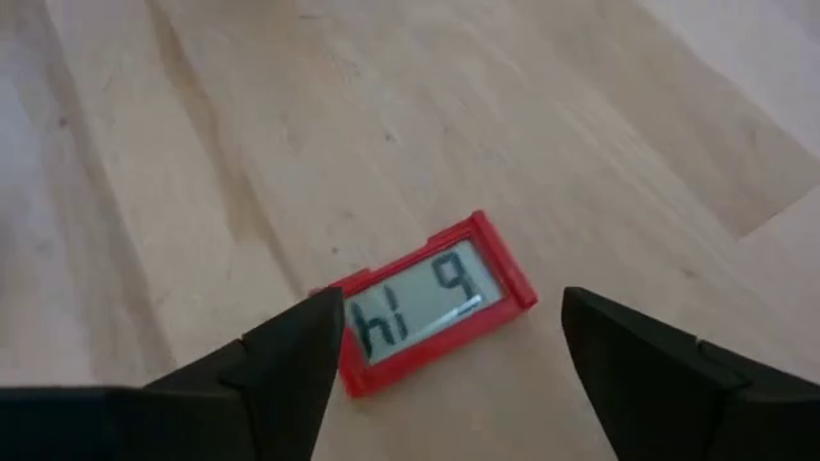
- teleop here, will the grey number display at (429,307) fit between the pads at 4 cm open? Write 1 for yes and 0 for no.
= 1
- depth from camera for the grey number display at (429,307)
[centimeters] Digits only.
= 12.7
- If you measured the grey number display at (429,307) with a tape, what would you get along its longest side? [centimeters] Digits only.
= 4.5
